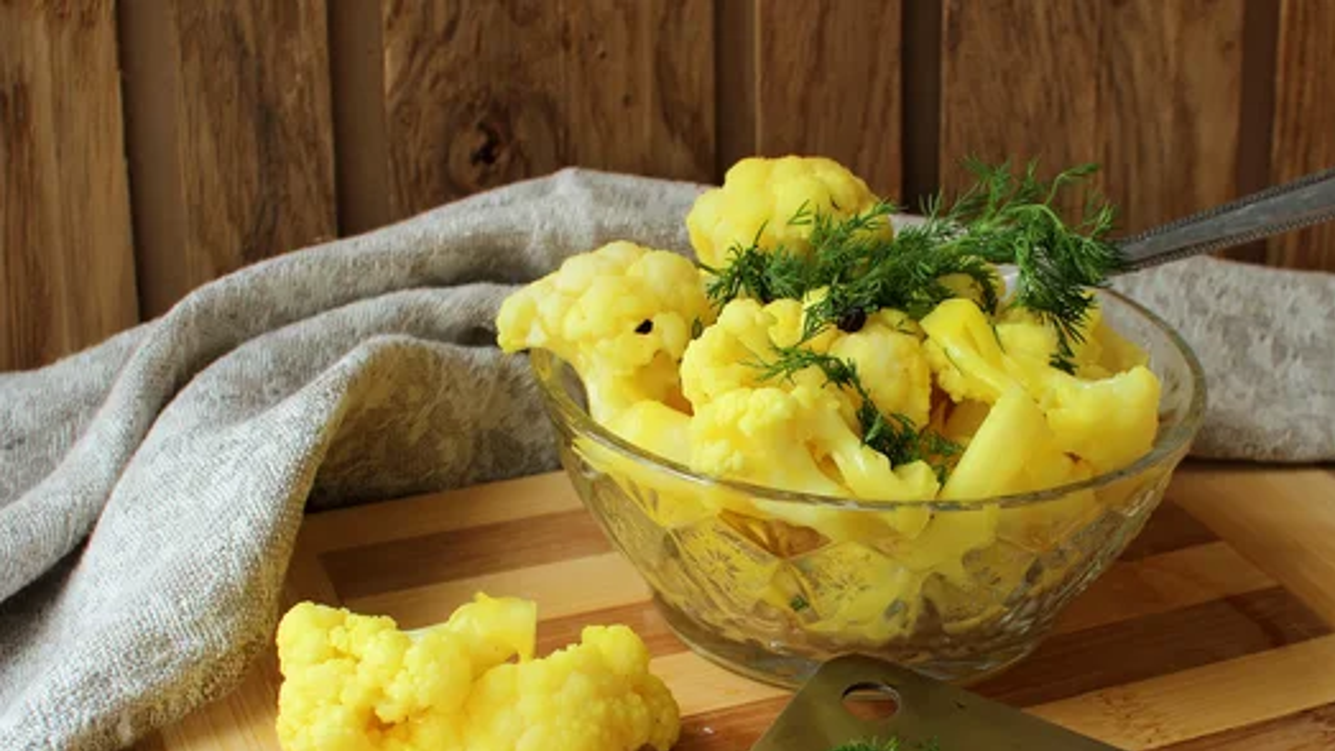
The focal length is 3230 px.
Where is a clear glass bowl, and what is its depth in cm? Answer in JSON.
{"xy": [869, 547], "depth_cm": 68.0}
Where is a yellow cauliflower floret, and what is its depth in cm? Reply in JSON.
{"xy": [465, 708], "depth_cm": 67.6}
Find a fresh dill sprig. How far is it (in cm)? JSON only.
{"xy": [943, 254], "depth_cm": 71.2}
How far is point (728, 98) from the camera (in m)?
0.92
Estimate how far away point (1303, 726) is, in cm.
72.1
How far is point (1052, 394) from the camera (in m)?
0.69
